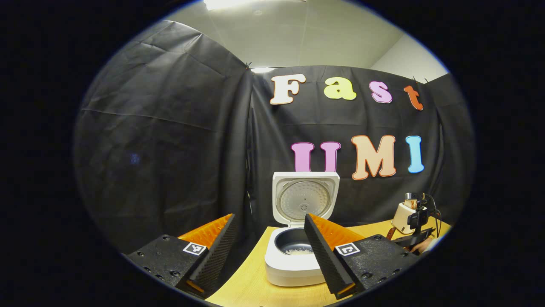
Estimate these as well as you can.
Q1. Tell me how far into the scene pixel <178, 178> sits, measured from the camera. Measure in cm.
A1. 41.4 centimetres

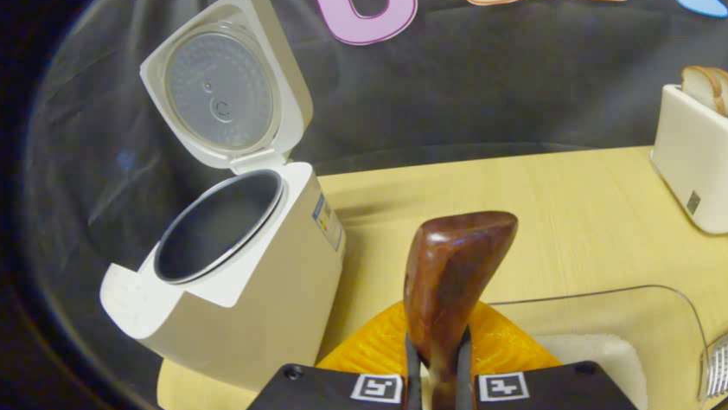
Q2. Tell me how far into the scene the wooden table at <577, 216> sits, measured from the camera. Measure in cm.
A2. 29.2 centimetres

